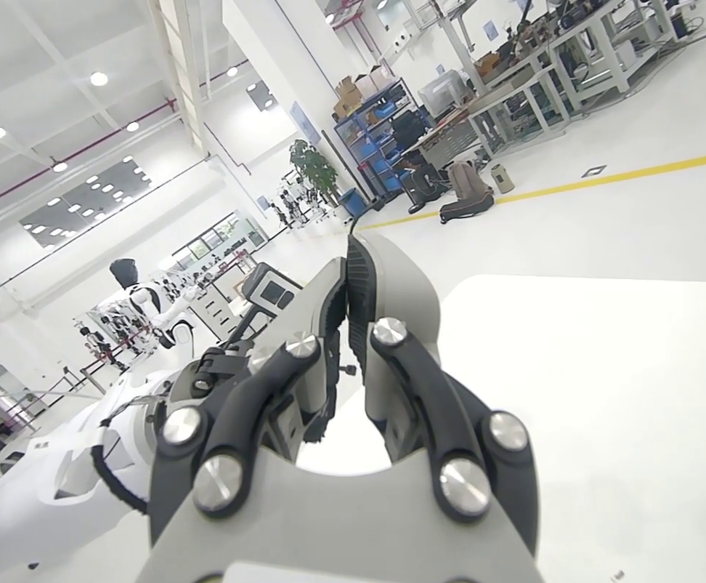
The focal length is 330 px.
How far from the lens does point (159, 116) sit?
5.852 meters

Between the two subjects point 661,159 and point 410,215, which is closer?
point 661,159

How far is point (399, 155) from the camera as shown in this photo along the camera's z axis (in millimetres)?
4153

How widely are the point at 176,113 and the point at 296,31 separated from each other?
362.9 centimetres

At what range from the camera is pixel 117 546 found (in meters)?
2.148

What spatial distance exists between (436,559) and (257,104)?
278.51 inches

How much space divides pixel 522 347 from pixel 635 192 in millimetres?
1860

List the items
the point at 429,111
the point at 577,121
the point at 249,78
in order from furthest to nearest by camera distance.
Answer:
the point at 249,78 > the point at 429,111 > the point at 577,121

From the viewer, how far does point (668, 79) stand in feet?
8.378

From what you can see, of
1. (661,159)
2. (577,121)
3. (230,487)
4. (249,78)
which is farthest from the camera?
(249,78)

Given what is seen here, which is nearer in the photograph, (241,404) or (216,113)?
(241,404)

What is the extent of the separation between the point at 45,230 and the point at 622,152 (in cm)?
803.9

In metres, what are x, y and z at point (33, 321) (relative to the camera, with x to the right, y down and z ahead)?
(-5.499, 0.478, 5.518)

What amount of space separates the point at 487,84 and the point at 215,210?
509.1cm

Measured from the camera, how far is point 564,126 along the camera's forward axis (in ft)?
9.914

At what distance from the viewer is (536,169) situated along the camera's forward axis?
2.740 meters

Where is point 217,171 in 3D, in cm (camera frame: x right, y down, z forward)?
(-269.5, -241.4, 608.5)

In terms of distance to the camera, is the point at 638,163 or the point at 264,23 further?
the point at 264,23

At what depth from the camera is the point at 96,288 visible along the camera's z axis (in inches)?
226.22

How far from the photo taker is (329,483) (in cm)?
6.7

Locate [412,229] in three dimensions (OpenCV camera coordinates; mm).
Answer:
(649, -704, 3508)

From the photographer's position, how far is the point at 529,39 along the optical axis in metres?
3.175
